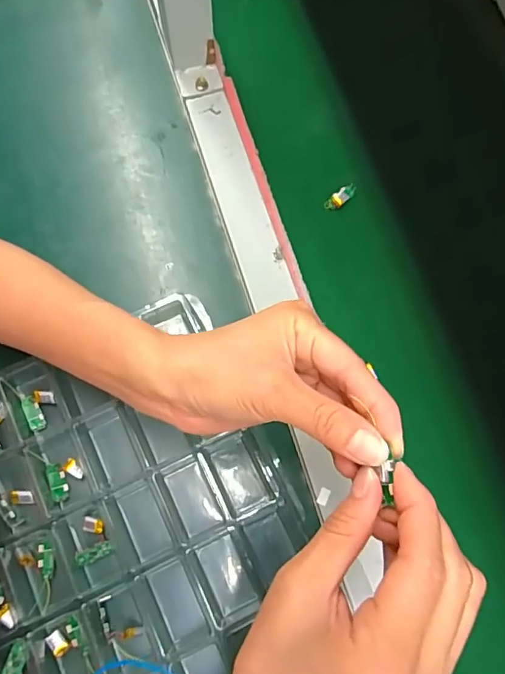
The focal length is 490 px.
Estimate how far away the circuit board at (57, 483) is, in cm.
35.9
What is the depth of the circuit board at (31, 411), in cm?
37.7
